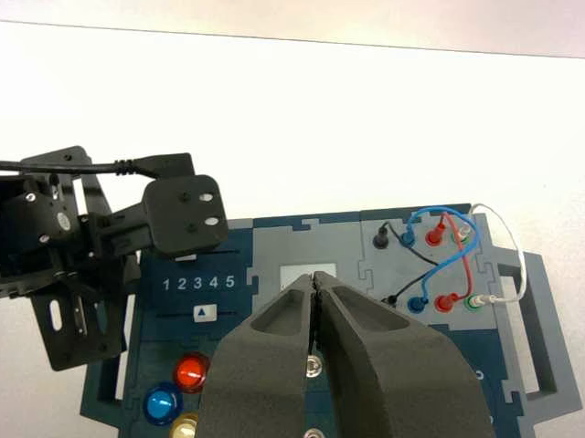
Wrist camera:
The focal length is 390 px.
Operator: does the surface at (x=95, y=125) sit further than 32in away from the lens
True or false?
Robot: False
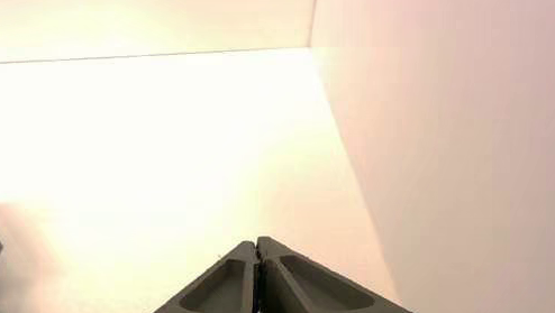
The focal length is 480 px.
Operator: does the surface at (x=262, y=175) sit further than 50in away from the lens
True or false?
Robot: False
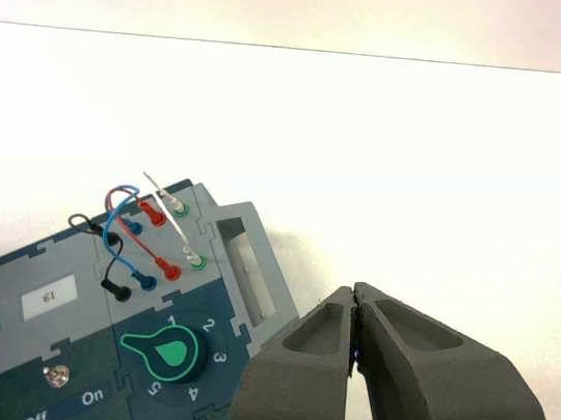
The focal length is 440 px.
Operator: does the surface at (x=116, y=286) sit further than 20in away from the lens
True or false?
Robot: False
